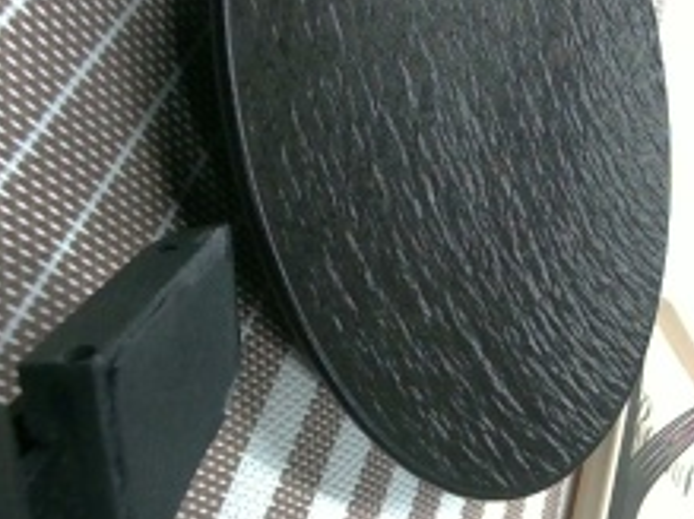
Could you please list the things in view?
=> Black textured oval object, striped woven mat, dark gripper part
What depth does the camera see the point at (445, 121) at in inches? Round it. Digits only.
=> 7
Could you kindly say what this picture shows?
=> It shows a close-up of a black, textured, rounded object over a brown and white woven mat, with a dark gripper part at the lower left.
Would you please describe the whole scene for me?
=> A black, rounded object with a ridged, textured surface fills much of the view, resting on or above a brown and white striped woven mat. A dark, blocky part, likely the gripper's, reaches in from the lower left. At the right edge there is a pale surface with a dark, streaked pattern and a beige strip.
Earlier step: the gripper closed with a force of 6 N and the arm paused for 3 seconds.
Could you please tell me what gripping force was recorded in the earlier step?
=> The recorded gripping force was 6 N.
